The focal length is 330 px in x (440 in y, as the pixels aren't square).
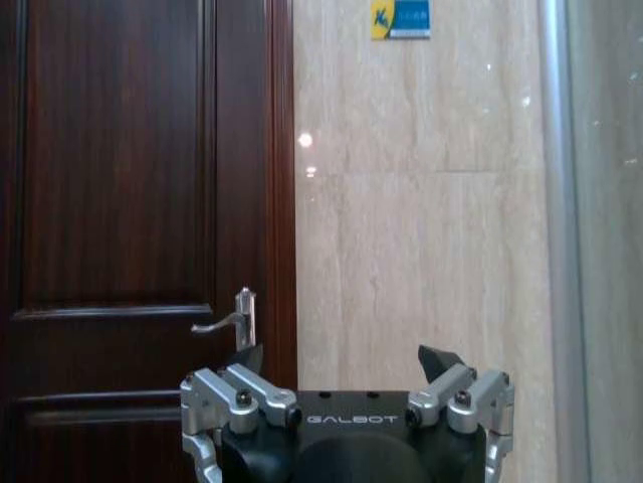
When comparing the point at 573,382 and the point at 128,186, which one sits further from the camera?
the point at 128,186

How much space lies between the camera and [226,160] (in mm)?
681

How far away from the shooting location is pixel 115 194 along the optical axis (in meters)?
0.679

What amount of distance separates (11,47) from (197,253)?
20.72 inches

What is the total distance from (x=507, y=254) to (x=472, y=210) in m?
0.086

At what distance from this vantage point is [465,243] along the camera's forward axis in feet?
1.900

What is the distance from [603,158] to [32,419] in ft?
3.715

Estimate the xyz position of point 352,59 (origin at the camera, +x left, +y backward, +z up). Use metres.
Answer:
(-0.050, -0.595, 0.261)

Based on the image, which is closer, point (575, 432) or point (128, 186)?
point (575, 432)

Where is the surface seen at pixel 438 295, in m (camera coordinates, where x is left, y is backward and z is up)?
(-0.203, -0.575, -0.063)

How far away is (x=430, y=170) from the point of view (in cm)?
58.5

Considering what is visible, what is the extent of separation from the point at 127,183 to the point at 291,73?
39.9 centimetres

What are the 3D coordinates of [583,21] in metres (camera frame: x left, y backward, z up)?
(-0.448, -0.553, 0.294)

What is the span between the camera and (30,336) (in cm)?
66.9

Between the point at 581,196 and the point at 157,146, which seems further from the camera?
the point at 157,146

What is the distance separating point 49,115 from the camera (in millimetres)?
686

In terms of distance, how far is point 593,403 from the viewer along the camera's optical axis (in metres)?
0.521

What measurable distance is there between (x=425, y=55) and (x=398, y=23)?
0.223ft

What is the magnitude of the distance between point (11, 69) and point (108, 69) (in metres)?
0.205

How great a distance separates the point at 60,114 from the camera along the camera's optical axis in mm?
686

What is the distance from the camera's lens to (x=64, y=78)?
0.689m
